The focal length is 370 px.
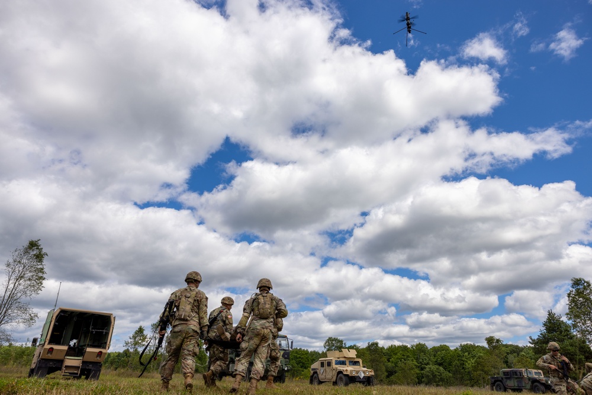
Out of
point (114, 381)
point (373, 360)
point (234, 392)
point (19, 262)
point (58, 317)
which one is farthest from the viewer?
point (373, 360)

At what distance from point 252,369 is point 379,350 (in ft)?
237

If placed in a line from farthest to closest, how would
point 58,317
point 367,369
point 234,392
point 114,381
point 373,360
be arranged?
point 373,360, point 367,369, point 58,317, point 114,381, point 234,392

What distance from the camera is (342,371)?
21.6 meters

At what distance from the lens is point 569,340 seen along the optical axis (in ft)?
141

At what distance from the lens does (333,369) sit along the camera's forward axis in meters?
22.3

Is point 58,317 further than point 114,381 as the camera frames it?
Yes

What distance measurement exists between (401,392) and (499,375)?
19754 mm

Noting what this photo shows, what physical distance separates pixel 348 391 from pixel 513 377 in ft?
65.4

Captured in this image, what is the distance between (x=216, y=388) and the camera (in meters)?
8.84

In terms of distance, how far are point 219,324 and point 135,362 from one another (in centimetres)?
2813

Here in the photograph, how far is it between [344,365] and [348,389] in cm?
1329

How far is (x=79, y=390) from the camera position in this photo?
657 centimetres

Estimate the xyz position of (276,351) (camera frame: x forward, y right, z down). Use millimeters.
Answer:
(11117, -584, 4675)

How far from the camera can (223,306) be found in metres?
11.1

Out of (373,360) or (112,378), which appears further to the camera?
(373,360)

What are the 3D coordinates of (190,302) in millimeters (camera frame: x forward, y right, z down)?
(8648, -2497, 2476)

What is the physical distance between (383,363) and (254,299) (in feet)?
231

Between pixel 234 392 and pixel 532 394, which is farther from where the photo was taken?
pixel 532 394

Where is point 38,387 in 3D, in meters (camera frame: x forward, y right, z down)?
(6.84, -4.81, 3.55)

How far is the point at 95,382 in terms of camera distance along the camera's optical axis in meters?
10.0

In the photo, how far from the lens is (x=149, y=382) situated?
12.0m

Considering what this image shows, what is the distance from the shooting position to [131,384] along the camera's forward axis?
9188mm
